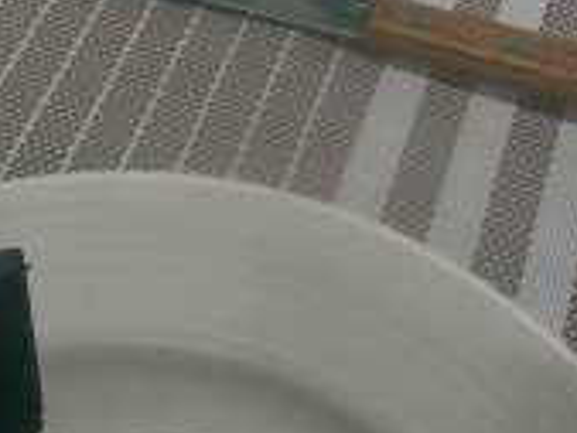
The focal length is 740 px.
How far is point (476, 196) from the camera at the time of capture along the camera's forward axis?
0.555 ft

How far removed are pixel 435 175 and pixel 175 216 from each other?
6.7cm

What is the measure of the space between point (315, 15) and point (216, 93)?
0.107 feet

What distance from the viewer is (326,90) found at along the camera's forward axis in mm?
182

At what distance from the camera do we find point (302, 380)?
0.416ft

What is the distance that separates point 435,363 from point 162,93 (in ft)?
0.32

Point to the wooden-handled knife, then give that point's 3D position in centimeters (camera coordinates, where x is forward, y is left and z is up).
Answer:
[380, 15], at (17.9, -2.3, 4.9)

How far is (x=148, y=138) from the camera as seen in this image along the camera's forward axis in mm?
179

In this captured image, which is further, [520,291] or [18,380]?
[520,291]

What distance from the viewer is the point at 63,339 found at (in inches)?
5.16

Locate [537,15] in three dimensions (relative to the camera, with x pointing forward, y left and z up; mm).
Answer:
(189, -65, 52)

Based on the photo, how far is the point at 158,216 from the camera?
0.13 m

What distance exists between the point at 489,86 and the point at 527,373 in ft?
0.28

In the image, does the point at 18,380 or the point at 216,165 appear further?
the point at 216,165

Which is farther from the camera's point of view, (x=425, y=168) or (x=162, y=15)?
(x=162, y=15)

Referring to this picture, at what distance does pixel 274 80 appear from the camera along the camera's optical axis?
183 mm

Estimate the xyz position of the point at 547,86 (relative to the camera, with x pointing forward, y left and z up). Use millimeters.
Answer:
(171, -61, 30)

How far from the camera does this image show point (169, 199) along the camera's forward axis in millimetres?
134
